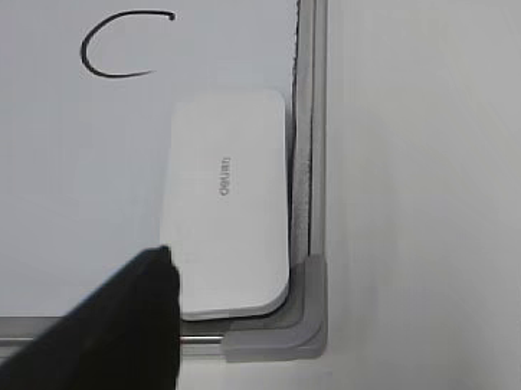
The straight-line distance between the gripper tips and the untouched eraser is 24.8 centimetres.
